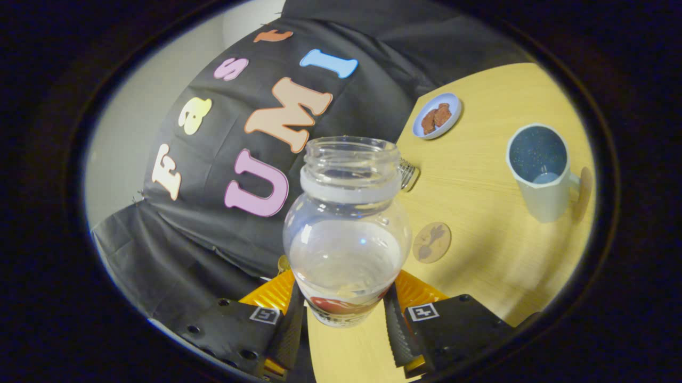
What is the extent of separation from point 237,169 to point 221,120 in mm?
308

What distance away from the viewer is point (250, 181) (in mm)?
690

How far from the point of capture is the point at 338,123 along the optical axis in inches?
27.05

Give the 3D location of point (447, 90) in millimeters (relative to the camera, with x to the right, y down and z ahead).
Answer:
(397, -486, 463)

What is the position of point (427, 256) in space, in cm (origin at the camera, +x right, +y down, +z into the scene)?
(14.9, 12.1, 27.7)

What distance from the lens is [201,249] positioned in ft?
2.118

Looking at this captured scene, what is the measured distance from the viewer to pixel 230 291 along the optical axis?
563 millimetres

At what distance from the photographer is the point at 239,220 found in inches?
28.38

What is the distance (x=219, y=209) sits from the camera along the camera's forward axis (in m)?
0.693

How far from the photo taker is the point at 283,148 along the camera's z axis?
67.9 cm

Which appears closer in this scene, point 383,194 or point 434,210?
point 383,194

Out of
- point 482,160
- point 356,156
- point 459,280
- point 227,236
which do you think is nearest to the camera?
point 356,156

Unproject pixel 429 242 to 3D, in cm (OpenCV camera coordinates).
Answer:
(15.7, 9.5, 29.3)

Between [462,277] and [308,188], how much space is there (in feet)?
0.845

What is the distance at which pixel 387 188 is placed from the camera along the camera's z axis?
0.067 m

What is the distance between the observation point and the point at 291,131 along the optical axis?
2.182 feet

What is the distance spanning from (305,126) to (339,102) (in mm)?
195

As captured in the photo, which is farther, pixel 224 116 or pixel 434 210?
pixel 224 116

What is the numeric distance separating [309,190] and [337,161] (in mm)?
18

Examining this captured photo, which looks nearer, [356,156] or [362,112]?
[356,156]

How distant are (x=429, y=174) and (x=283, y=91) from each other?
718mm

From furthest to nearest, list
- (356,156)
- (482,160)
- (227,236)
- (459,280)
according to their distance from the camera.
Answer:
(227,236), (482,160), (459,280), (356,156)

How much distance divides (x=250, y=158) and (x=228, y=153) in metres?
0.124
